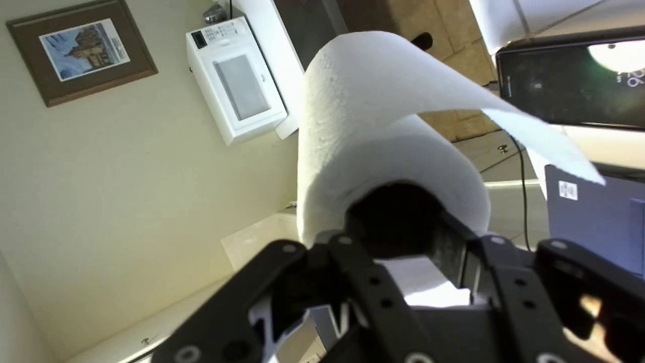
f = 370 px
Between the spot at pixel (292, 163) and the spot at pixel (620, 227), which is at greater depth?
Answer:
spot at pixel (292, 163)
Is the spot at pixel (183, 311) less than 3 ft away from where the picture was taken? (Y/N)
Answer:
N
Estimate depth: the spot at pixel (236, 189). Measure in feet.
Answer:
7.2
